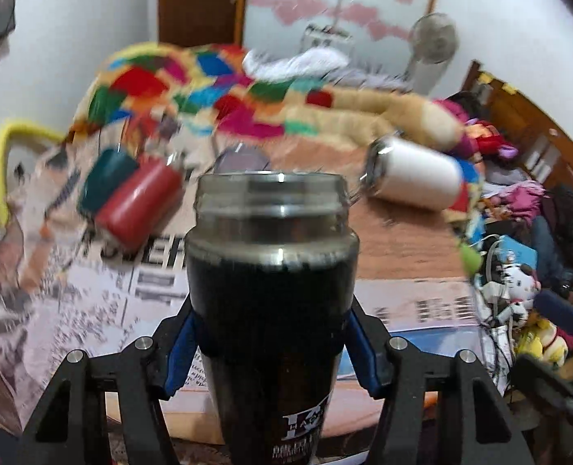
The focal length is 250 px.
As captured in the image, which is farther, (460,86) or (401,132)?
(460,86)

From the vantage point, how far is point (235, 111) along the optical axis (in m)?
0.56

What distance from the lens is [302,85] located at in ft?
2.24

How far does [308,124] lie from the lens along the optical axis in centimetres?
60.9

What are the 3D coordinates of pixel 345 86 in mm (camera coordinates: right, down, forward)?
(189, -452, 677)

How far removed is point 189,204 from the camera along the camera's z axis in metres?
0.30

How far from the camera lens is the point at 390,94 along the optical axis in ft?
2.01

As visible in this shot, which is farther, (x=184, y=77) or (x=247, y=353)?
(x=184, y=77)

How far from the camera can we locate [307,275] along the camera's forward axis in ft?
0.26

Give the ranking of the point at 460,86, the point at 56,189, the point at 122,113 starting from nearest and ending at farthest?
the point at 56,189 < the point at 122,113 < the point at 460,86

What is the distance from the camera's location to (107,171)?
23.1 centimetres

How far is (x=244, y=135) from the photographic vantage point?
0.52 metres

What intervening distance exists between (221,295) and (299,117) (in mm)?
630

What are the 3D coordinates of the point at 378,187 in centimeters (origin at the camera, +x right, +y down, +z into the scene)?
(12.0, -5.8, 30.9)

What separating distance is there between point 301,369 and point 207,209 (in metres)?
0.07

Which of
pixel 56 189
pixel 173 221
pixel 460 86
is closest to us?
pixel 173 221

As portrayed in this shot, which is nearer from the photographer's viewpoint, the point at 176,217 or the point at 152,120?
the point at 176,217

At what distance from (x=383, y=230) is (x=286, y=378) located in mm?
267

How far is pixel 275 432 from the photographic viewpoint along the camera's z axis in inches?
3.51

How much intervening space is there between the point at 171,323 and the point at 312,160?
17.72 inches

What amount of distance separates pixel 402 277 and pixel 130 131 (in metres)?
0.58

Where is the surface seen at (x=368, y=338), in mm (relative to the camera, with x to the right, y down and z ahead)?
(32, 40, 87)

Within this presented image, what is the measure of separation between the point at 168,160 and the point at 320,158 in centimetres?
32.2
